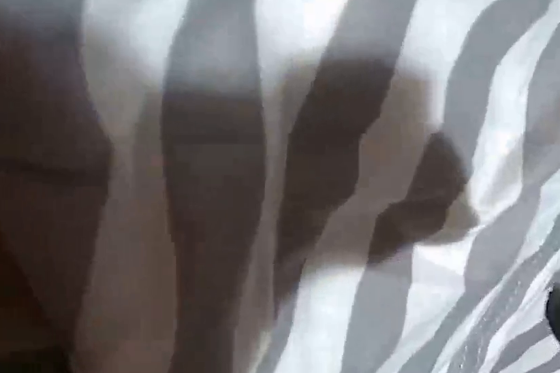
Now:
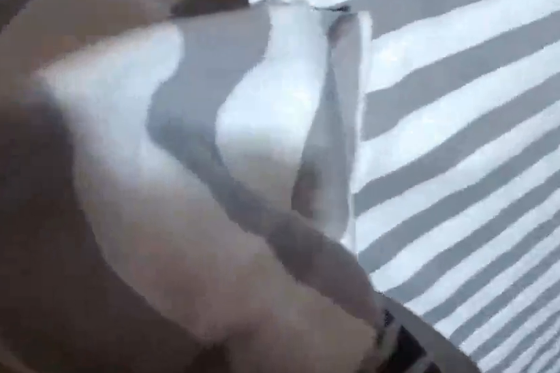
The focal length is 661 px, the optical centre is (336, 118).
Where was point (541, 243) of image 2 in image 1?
out of view
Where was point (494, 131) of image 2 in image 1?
out of view
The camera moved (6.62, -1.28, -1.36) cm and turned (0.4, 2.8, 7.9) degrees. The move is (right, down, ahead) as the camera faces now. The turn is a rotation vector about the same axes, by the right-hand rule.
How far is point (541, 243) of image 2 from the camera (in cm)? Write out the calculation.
Match in image 1: out of view, so can't triangulate
Estimated depth ~ 34.1 cm
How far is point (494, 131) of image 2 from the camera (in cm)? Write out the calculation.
Match in image 1: out of view, so can't triangulate
Estimated depth ~ 26.0 cm
